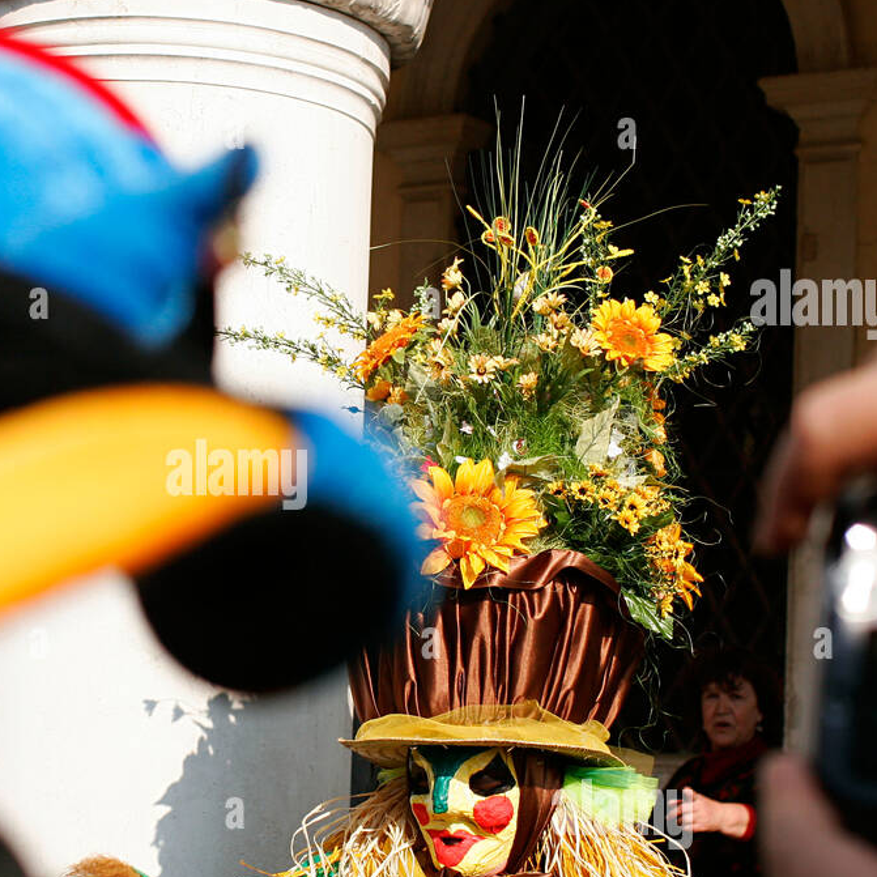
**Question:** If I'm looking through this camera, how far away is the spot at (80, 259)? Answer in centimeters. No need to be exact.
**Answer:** 204 cm

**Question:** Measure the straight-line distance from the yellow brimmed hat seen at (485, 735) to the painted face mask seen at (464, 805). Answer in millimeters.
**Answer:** 129 mm

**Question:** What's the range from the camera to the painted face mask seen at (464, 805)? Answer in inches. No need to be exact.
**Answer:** 151 in

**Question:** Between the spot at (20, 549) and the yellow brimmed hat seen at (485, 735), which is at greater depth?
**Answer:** the yellow brimmed hat seen at (485, 735)

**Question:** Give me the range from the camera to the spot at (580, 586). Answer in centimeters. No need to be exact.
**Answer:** 387 cm

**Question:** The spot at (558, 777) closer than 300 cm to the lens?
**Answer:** no

